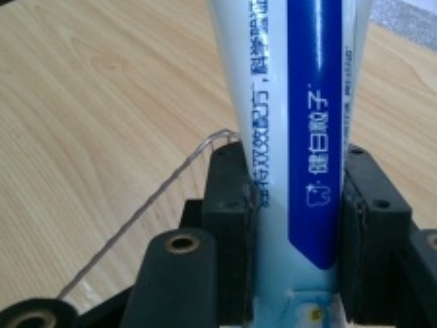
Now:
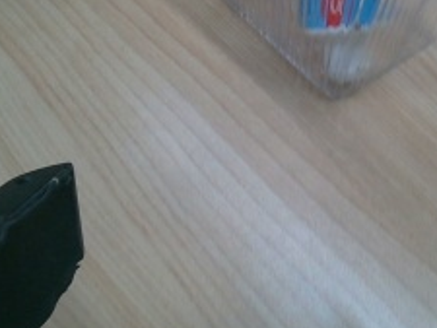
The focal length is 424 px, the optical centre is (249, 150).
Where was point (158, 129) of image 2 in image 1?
out of view
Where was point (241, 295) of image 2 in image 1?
out of view
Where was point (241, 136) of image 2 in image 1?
out of view
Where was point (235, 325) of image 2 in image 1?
out of view
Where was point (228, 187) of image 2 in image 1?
out of view
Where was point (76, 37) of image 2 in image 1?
out of view
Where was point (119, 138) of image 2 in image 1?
out of view
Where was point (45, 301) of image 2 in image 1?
on the gripper
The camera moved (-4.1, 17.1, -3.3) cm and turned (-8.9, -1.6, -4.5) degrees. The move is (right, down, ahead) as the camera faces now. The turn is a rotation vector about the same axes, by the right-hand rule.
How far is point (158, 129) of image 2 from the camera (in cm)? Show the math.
Same point in image 1: out of view, so can't triangulate
Estimated depth ≈ 20.4 cm
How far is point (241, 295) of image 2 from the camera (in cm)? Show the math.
Same point in image 1: out of view, so can't triangulate
Estimated depth ≈ 16.5 cm
